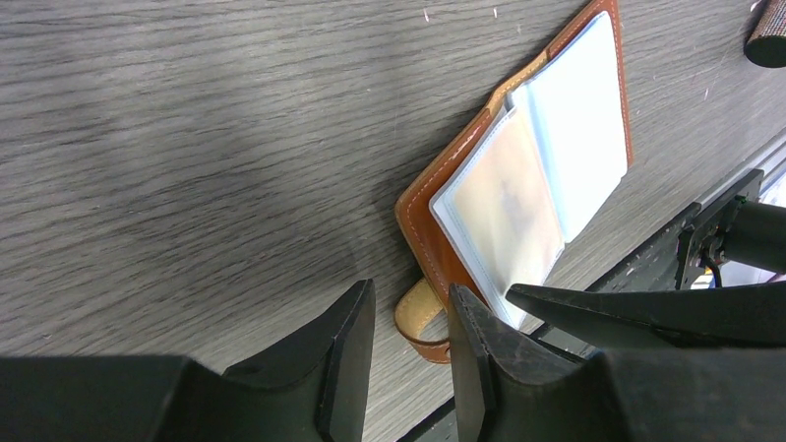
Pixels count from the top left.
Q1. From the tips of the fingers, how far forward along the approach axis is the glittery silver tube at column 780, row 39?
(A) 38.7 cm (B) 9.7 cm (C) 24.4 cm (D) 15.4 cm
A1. (C) 24.4 cm

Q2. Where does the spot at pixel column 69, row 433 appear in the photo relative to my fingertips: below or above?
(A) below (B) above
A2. (A) below

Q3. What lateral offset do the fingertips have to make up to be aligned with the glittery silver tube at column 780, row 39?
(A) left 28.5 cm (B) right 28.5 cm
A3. (B) right 28.5 cm

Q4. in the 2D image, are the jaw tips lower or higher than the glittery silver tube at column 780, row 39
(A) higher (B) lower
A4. (B) lower

